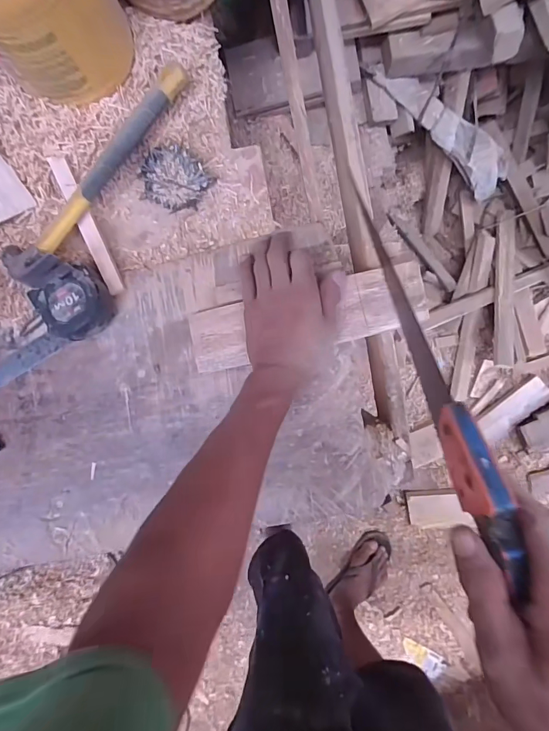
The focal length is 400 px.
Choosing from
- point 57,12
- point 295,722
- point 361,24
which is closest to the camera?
point 57,12

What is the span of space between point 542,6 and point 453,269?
1.810ft

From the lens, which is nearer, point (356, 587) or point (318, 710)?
point (318, 710)

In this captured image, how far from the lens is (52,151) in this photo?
513 millimetres

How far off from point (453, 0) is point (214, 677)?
1737 millimetres

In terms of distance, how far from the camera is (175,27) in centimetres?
51.8

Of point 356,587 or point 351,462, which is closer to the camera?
point 351,462

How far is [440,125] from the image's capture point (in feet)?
2.855

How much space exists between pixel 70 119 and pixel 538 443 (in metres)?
1.188

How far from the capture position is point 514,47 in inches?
25.16

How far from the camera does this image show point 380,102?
819 millimetres

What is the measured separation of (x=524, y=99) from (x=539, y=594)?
1092mm

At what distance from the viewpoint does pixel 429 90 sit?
82.7 centimetres

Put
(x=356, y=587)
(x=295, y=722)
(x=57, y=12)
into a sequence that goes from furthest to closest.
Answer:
(x=356, y=587) > (x=295, y=722) > (x=57, y=12)

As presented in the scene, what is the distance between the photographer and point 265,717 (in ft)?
1.679

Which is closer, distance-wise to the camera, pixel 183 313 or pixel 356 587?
pixel 183 313

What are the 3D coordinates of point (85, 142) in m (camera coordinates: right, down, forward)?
(-0.243, -0.287, 0.513)

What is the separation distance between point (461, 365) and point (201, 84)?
0.867m

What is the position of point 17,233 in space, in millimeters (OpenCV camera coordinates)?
(-343, -176, 533)

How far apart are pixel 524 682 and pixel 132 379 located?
0.456 meters

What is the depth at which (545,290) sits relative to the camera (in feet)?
3.450

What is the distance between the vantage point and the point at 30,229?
1.733 ft

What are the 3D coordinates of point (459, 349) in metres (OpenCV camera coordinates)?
(0.483, -0.041, 1.044)
